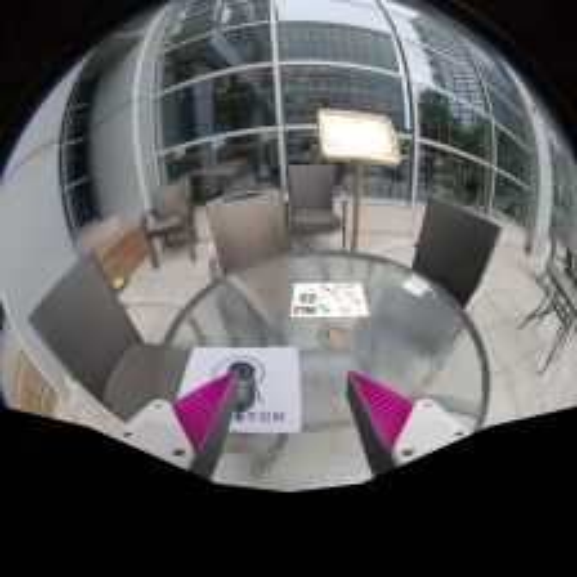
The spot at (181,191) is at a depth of 2541 mm.
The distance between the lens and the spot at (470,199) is 2603 mm.
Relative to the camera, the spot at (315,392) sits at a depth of 422 mm.
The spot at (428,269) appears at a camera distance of 1193 mm.
